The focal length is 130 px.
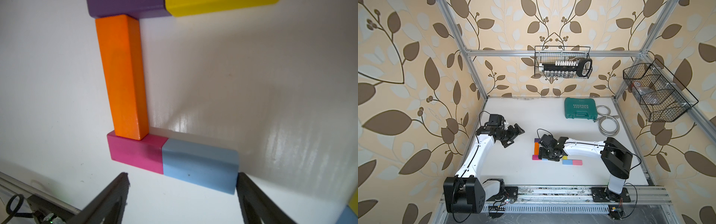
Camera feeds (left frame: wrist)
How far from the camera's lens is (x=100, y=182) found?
16.8cm

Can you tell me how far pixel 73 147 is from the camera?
16.4cm

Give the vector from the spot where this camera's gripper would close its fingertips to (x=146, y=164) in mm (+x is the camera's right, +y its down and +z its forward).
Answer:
(-32, -4, 21)

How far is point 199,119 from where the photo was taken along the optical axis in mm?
103

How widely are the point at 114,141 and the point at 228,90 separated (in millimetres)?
111

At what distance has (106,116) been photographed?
0.434 ft

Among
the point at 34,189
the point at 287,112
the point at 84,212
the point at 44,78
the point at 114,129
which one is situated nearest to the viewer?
the point at 84,212

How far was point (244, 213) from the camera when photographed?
0.09m

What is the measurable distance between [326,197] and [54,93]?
0.27 meters

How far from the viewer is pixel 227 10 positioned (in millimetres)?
77

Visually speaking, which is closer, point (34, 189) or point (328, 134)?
point (328, 134)

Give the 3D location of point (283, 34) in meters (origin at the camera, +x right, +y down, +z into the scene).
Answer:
(0.061, -0.042, 0.073)

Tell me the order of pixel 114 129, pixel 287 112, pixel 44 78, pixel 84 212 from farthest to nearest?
1. pixel 44 78
2. pixel 114 129
3. pixel 287 112
4. pixel 84 212

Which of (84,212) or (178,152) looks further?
(178,152)

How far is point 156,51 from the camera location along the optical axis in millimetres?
97

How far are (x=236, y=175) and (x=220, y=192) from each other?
3.7 cm

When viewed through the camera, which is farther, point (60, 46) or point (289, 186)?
point (60, 46)

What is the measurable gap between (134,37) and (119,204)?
0.361 feet

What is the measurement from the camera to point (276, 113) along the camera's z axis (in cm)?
8.5

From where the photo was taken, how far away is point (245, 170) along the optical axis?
103 mm

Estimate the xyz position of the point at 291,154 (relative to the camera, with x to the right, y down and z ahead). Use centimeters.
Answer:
(7.9, 2.9, 8.9)

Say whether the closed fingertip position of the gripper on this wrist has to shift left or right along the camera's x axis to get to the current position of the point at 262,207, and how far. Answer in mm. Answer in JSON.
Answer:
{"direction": "right", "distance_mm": 45}

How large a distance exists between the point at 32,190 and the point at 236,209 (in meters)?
0.37

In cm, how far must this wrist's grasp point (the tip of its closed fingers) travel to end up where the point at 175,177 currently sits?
1.4

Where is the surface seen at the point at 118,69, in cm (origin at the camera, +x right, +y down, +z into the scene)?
(-4.8, -2.9, 9.7)

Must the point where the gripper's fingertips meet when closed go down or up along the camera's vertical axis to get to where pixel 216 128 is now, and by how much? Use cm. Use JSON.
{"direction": "up", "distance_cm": 3.7}

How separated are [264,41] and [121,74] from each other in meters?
0.10
